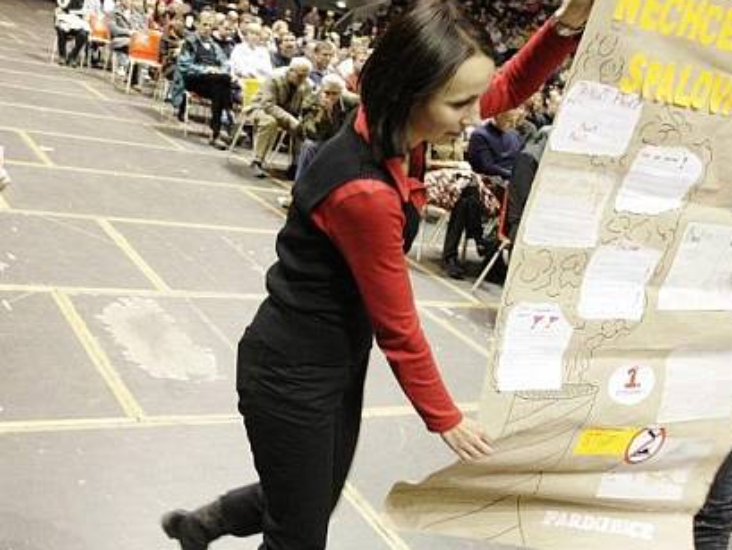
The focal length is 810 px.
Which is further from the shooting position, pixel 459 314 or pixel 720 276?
pixel 459 314

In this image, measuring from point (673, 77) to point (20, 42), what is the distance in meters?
14.0

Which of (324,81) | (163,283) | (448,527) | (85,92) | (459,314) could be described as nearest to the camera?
(448,527)

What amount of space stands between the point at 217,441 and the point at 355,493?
616 mm

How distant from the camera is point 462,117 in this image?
162 centimetres

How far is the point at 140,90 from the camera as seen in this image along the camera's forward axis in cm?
1186

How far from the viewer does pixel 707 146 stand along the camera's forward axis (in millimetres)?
1849

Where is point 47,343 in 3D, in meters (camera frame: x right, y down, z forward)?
(-1.53, 0.33, 3.71)

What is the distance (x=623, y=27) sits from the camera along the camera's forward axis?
1654 mm

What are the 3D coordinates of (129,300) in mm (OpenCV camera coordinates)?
(-1340, 141, 4448)

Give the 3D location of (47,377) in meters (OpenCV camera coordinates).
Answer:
(-1.41, 0.45, 3.42)

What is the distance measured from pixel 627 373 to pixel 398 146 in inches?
32.3

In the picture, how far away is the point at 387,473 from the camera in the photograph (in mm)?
3526

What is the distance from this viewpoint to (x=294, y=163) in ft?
28.4

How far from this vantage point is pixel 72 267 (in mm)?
4658

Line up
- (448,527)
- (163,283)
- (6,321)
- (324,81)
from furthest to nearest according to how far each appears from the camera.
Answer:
1. (324,81)
2. (163,283)
3. (6,321)
4. (448,527)

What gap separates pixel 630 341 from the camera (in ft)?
6.40

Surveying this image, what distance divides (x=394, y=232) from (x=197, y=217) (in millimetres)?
5073

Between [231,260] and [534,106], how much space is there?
12.4ft

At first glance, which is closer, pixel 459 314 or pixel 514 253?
pixel 514 253

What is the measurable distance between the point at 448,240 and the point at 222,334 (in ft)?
10.3

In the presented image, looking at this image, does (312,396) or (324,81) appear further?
(324,81)

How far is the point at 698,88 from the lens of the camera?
5.84 ft
